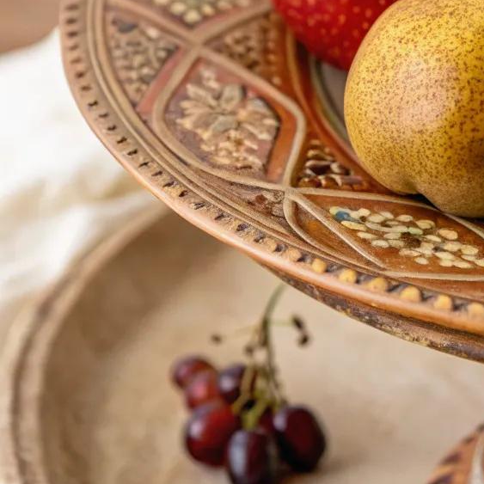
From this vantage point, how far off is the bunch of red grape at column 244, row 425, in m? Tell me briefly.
It's about 0.688m away.
